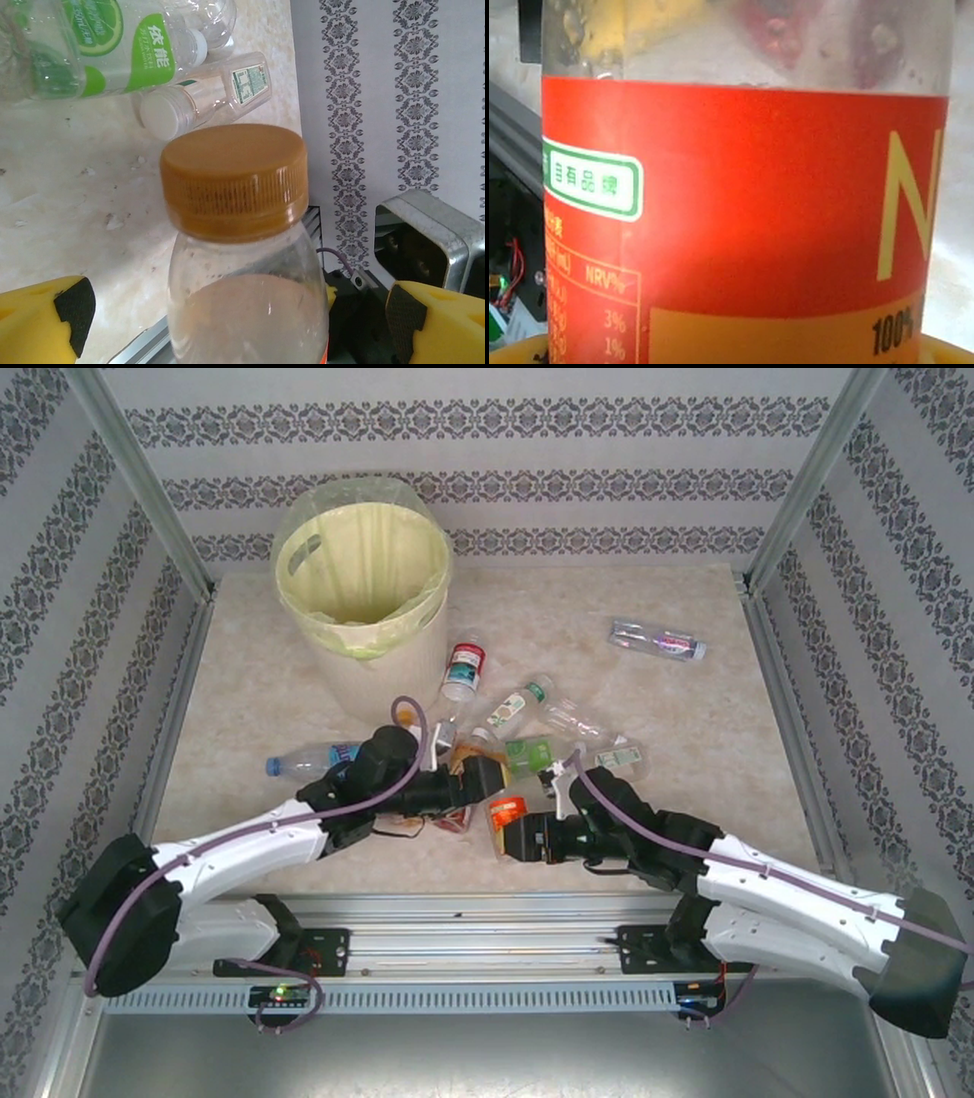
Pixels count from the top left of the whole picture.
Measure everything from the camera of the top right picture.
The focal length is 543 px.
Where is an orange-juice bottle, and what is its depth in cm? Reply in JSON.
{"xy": [738, 239], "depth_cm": 5.7}
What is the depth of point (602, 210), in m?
0.061
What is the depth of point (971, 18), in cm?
20.1
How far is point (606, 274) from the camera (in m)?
0.061
